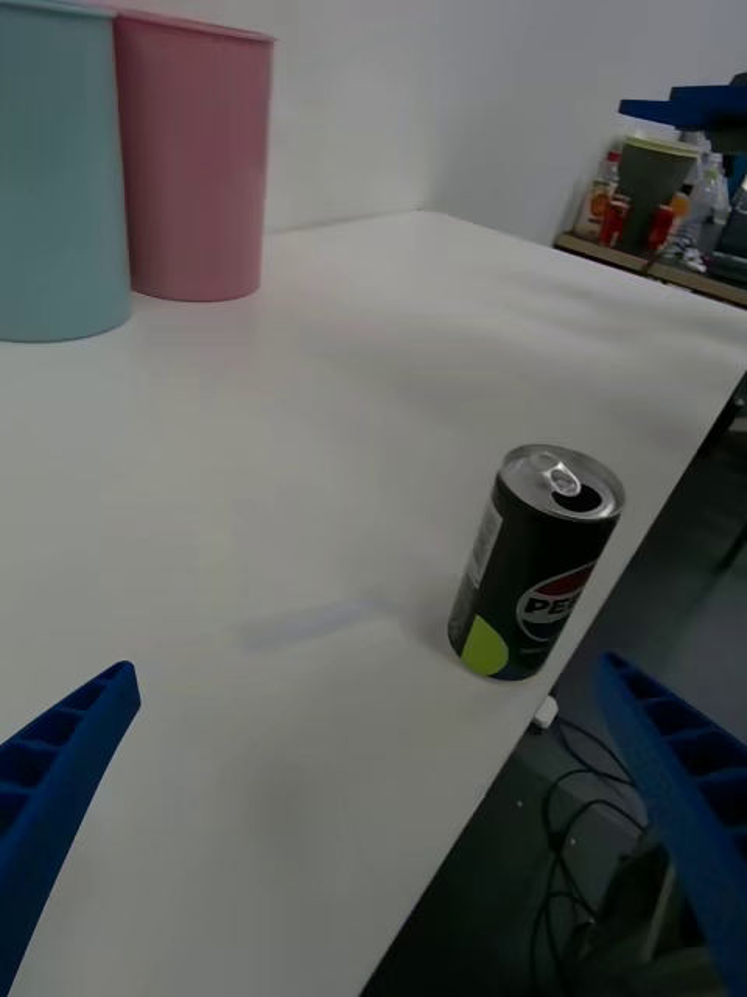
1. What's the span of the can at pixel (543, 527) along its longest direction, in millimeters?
111
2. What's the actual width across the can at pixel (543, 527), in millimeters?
48
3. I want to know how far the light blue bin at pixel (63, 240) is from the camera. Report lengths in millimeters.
465
